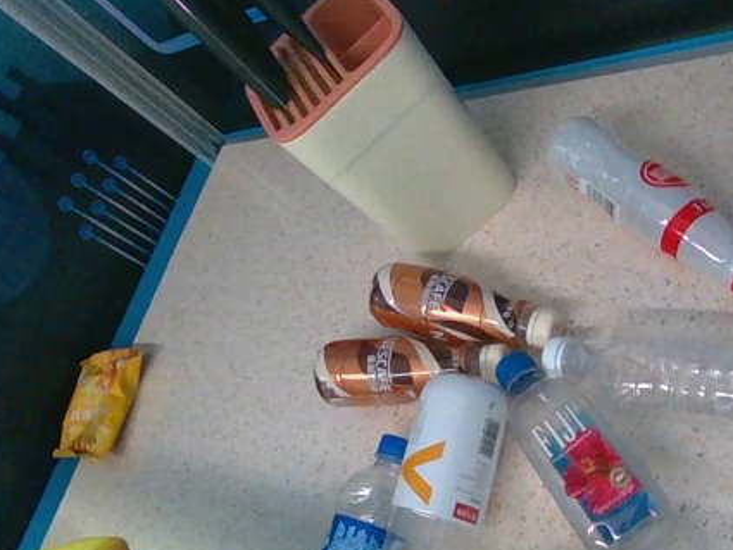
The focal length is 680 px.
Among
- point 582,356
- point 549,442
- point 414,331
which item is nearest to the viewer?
point 549,442

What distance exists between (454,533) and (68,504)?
560mm

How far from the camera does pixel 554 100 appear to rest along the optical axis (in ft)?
2.117

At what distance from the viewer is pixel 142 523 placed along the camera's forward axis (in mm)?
715

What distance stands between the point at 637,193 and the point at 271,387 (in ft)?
1.323

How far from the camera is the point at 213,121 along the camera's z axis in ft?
3.370

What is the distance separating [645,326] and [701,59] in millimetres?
252

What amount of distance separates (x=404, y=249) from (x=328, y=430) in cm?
19.0

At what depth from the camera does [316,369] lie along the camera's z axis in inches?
22.43

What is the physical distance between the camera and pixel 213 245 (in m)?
0.892

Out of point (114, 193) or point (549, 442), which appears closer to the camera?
point (549, 442)

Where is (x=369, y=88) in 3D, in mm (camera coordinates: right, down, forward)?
(3, -132, 492)

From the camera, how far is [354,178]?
0.542m

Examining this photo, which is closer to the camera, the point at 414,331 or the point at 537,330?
the point at 537,330

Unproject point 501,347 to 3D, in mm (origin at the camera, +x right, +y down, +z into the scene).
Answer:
(104, 56, 512)

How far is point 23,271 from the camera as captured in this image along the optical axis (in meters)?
0.866

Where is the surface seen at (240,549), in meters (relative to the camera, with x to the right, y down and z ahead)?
(-0.115, 0.251, 0.615)

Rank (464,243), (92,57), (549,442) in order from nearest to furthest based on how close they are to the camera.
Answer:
(549,442) → (464,243) → (92,57)

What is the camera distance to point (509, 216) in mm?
610

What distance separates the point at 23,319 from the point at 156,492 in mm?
297

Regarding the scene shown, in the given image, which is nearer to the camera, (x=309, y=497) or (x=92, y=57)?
(x=309, y=497)

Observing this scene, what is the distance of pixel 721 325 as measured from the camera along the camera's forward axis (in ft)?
1.453

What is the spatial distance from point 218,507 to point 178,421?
0.137 m
